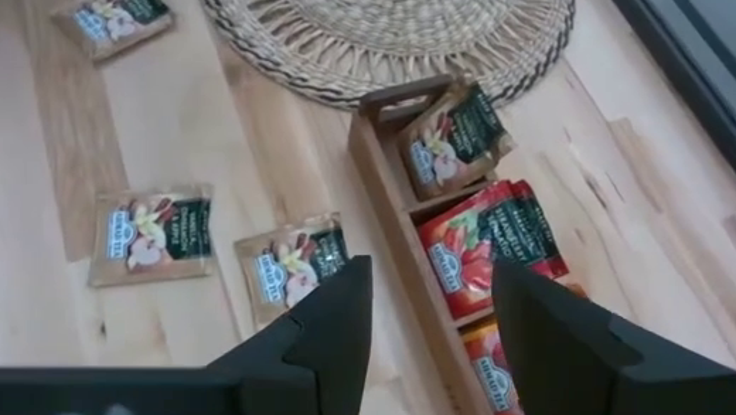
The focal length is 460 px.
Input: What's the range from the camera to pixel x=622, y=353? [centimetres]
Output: Approx. 6.1 cm.
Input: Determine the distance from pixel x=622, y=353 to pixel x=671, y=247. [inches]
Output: Approx. 14.8 in.
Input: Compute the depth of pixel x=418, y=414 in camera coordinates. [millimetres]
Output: Approx. 301 mm.
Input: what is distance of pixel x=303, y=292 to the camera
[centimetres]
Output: Approx. 31.6 cm.
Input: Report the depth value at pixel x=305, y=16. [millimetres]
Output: Approx. 400 mm.
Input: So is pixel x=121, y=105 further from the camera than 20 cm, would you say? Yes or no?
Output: Yes.
